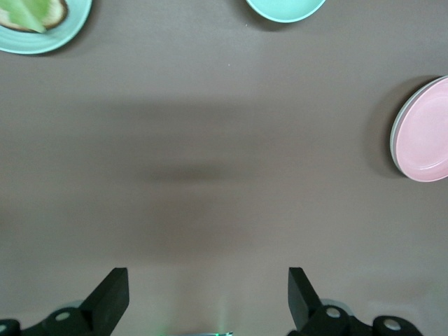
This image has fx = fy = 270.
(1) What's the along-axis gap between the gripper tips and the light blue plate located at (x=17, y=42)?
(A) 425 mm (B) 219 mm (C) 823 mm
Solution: (B)
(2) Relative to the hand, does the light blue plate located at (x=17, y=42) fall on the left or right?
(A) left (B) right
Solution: (A)
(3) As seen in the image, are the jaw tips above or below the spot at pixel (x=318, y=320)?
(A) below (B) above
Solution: (B)
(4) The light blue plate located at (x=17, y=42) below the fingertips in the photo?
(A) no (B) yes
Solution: (A)
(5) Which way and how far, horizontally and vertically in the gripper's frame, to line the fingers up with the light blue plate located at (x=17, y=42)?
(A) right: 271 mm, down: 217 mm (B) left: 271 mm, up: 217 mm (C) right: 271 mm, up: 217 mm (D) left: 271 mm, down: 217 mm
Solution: (B)
